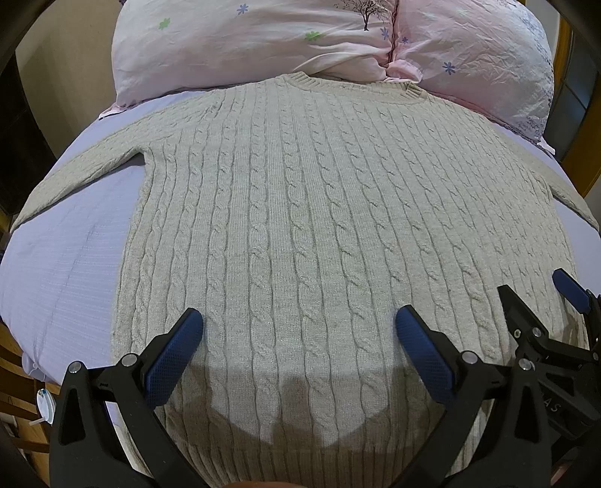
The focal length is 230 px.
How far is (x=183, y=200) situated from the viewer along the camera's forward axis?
0.441 feet

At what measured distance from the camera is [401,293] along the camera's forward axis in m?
0.11

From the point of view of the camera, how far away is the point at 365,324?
0.10 metres

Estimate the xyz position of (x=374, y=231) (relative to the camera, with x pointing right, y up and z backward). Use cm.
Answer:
(4.3, 1.1, -13.0)

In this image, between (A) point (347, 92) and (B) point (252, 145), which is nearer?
(B) point (252, 145)

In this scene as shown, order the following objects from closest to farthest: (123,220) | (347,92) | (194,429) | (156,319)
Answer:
1. (194,429)
2. (156,319)
3. (123,220)
4. (347,92)

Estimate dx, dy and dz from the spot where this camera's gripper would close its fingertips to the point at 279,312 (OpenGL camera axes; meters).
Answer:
(-0.010, 0.006, 0.025)

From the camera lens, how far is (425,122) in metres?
0.21

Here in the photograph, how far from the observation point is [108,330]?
0.318ft

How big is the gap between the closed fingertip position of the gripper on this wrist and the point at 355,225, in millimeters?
59

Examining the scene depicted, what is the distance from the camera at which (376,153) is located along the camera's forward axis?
6.72 inches

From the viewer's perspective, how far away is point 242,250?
0.12 meters

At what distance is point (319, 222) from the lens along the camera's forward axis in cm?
13.1

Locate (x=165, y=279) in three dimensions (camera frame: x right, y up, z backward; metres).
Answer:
(-0.073, -0.015, -0.109)

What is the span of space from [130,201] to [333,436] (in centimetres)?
21.1

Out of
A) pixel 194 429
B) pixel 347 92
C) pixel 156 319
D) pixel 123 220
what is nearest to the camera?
pixel 194 429

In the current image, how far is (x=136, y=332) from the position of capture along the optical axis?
0.09 metres

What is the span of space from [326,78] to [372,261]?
11.23 inches

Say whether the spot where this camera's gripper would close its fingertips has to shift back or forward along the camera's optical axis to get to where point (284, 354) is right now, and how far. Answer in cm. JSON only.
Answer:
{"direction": "back", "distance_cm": 3.4}

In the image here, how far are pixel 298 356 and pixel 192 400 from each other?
0.181 feet

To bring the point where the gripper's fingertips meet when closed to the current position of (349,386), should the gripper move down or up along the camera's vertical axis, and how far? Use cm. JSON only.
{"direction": "down", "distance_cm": 2.6}

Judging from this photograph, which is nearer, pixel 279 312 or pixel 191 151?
pixel 279 312

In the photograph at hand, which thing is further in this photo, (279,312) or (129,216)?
(129,216)

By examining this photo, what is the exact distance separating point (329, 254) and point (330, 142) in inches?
4.08

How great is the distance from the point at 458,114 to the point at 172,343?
0.41 m

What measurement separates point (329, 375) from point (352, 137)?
0.590 ft

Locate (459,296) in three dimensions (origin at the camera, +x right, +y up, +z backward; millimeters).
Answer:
(92, -26, -110)
